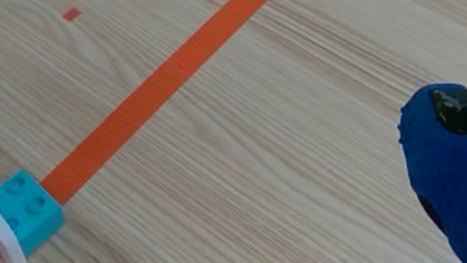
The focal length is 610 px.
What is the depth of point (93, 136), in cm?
34.3
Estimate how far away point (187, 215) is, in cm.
31.7
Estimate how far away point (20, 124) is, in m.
0.348
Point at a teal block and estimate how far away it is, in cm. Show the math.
Pixel: (33, 212)
Edges: (5, 181), (48, 237)
Apparent size = √((48 − 5)² + (237 − 181)²) = 71 px
True size ≈ 3.6 cm
Depth = focal length × true size ÷ apparent size = 610 × 3.6 ÷ 71 = 30.9 cm
